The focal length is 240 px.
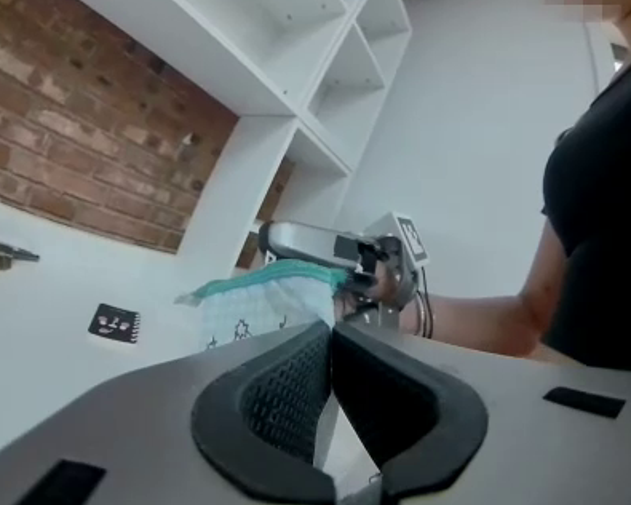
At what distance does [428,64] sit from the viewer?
81.1 centimetres

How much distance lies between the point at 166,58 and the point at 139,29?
9.3cm

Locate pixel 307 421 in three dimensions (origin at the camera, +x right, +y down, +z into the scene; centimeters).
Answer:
(-0.4, 7.3, 9.7)

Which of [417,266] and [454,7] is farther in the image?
[454,7]

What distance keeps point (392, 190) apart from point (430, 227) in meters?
0.197

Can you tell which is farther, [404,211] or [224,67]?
[404,211]

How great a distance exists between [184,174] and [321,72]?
474mm

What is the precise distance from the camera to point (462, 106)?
2.399 ft

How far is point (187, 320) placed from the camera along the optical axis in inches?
20.22

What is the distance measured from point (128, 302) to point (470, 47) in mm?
1518

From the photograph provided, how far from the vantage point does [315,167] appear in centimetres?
75.0

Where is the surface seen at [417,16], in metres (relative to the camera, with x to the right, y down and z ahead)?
(0.559, -1.255, 0.858)

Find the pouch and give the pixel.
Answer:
(261, 299)

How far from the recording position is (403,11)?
56.7 cm

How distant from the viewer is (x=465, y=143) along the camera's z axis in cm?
72.2

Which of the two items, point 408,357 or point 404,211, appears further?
point 404,211

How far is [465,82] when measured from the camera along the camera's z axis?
72.8 cm

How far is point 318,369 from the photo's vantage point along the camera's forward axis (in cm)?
10.2
